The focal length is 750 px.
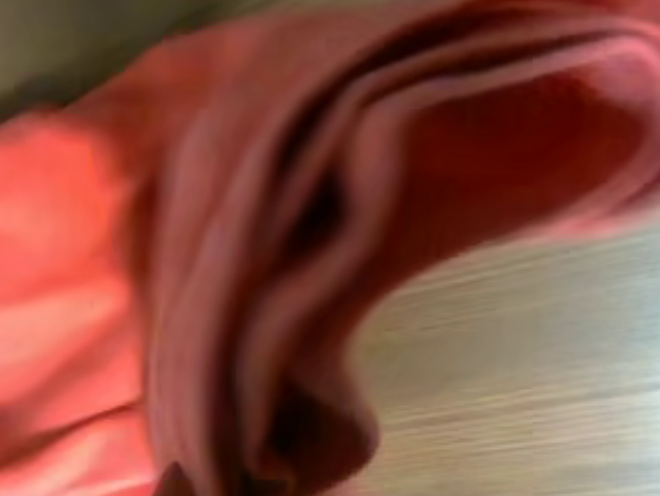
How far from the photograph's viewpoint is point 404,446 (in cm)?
25.2

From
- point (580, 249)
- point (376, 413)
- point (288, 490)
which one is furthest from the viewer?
point (376, 413)

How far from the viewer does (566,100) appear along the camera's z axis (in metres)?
0.20

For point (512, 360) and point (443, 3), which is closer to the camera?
point (443, 3)

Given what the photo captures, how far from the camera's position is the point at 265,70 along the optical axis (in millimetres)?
201

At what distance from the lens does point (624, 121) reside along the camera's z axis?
19.9 cm

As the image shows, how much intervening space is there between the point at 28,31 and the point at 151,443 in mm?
146

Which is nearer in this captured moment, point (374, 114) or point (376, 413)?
point (374, 114)

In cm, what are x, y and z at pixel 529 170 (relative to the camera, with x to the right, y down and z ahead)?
(5.1, -2.1, 20.5)

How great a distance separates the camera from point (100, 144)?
22.0cm

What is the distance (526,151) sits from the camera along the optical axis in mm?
202

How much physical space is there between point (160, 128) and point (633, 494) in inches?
7.07

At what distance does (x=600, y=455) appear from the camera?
0.785ft

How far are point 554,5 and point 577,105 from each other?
25 mm

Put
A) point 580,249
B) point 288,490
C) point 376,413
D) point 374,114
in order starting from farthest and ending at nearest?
point 376,413, point 580,249, point 374,114, point 288,490

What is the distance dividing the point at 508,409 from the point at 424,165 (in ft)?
0.29

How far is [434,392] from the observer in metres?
0.24

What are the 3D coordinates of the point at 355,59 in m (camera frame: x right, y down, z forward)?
(0.006, -0.048, 0.193)

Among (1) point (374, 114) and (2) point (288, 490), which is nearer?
(2) point (288, 490)

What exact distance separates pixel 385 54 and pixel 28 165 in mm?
116

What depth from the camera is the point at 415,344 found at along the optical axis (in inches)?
9.38

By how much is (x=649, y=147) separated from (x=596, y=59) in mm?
28

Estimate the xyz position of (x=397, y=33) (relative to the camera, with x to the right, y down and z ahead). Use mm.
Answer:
(16, -55, 193)
